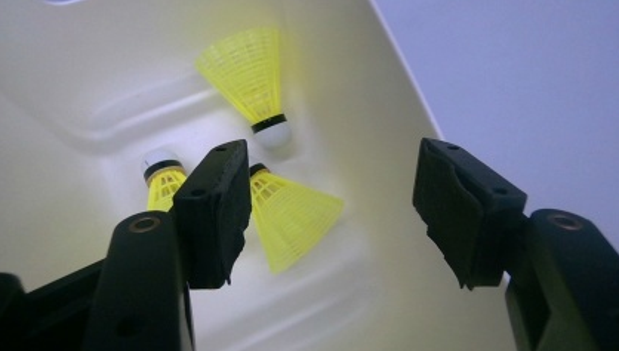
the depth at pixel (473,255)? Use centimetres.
Maybe 7.9cm.
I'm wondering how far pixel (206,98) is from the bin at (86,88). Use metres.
About 0.092m.
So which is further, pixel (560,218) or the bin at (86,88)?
The bin at (86,88) is farther.
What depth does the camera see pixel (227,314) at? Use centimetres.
Depth: 22.8cm.
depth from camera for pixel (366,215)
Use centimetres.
It's about 25.3cm away.
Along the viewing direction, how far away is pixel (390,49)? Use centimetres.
About 28.4cm from the camera.
